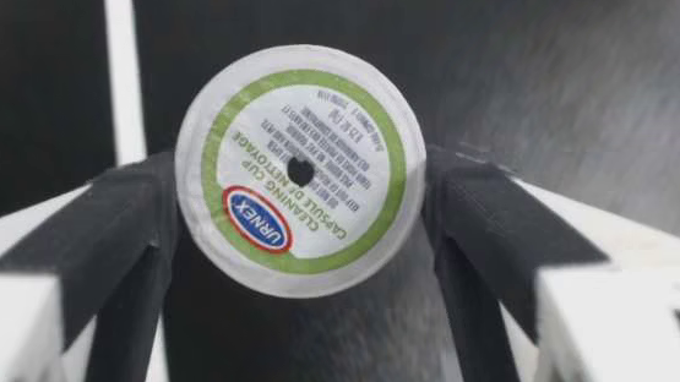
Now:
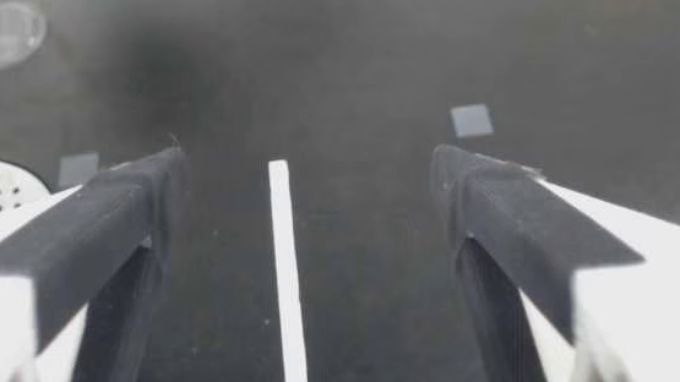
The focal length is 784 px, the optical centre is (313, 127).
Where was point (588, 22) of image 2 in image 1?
out of view
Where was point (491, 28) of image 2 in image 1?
out of view
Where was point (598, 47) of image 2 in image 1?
out of view
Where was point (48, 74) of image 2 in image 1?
out of view
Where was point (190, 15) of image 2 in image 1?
out of view
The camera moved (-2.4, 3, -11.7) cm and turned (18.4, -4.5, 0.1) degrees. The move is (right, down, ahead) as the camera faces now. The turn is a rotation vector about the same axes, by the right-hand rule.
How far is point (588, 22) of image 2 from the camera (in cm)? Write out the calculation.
Same point in image 1: out of view, so can't triangulate
Depth by eye ≈ 44.4 cm
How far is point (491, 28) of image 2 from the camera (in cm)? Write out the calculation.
Same point in image 1: out of view, so can't triangulate
Depth by eye ≈ 44.5 cm
